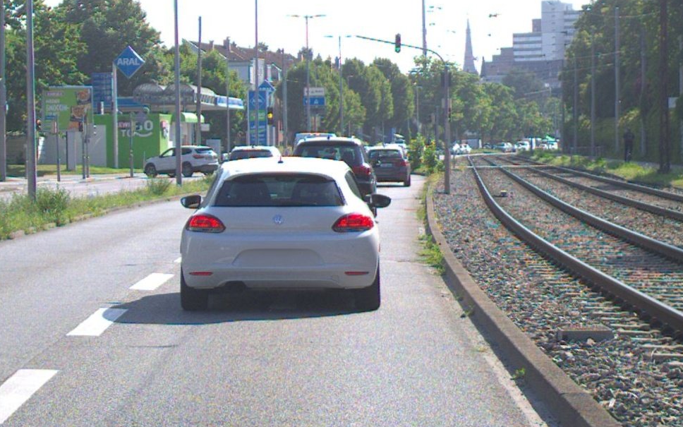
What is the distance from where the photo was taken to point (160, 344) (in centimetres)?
1878

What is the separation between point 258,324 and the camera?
20959 millimetres

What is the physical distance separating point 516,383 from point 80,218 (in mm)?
30396

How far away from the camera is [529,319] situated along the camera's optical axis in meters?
20.7

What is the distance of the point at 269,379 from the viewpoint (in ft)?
52.3

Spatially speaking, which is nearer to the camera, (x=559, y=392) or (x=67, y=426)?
(x=67, y=426)

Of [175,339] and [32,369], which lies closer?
[32,369]

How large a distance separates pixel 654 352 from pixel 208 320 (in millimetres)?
5380

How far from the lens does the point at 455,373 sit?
16290mm

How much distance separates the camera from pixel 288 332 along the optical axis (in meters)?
20.0

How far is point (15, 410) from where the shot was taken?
552 inches

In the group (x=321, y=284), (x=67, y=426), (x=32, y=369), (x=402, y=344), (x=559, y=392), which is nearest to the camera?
(x=67, y=426)

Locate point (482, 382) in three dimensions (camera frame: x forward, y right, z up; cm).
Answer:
(1579, 92, -109)

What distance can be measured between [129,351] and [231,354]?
83cm

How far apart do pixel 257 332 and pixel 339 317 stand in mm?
1735

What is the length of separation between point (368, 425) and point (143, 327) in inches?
287

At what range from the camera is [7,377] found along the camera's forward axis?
16.0 metres

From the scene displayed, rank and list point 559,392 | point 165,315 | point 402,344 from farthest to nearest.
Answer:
1. point 165,315
2. point 402,344
3. point 559,392

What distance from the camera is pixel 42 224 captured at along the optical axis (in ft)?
141

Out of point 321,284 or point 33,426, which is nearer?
point 33,426

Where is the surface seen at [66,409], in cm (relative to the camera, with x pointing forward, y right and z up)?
(1415, -161, -114)

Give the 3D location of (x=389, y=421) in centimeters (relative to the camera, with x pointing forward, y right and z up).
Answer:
(1354, 27, -116)

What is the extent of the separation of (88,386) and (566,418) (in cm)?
344
